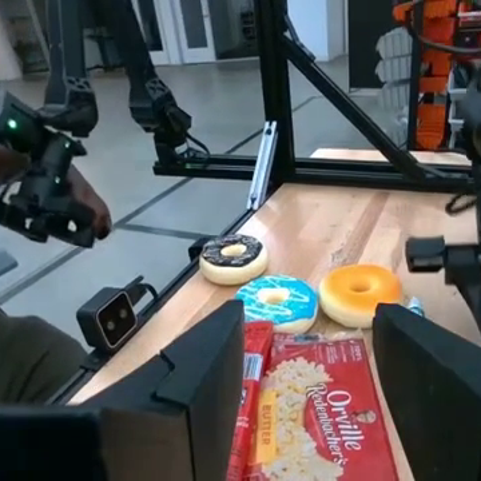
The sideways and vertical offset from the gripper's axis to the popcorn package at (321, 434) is 2.6 cm to the right and 16.4 cm down.
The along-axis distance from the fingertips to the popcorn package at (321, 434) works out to 12.7 cm.
